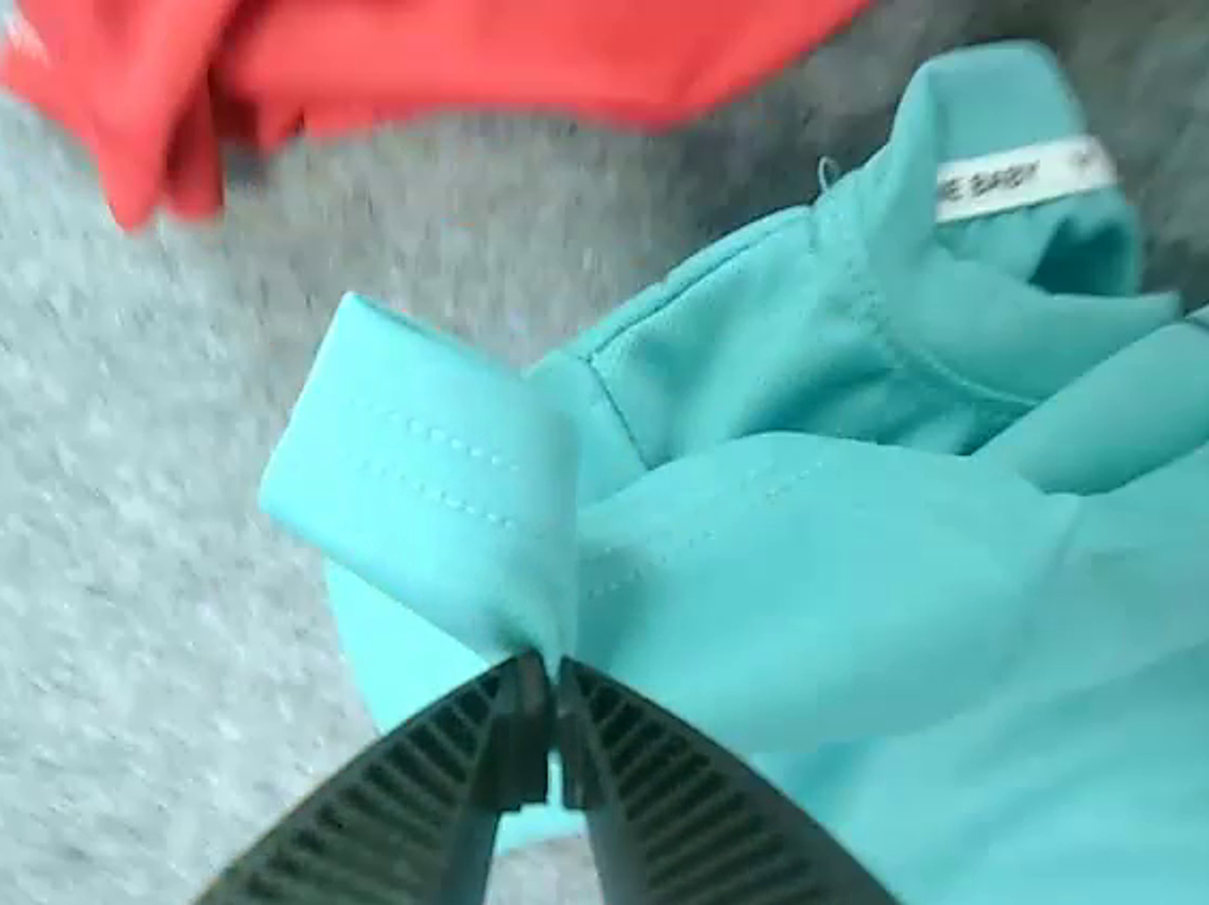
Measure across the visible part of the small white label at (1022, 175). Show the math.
Physical size ≈ 1.1 cm
Edges: (1016, 147), (1028, 204)
Apparent size = sqrt((1028 - 1016)^2 + (204 - 147)^2) = 58 px
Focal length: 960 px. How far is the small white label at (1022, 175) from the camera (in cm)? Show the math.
Depth = focal length * physical size / apparent size = 960 * 1.1 / 58 = 18.2 cm
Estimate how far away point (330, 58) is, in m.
0.194
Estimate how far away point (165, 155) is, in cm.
20.2
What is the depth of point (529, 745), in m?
0.119
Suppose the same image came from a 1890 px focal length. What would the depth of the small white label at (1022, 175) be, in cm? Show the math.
Depth = focal length * physical size / apparent size = 1890 * 1.1 / 58 = 35.8 cm
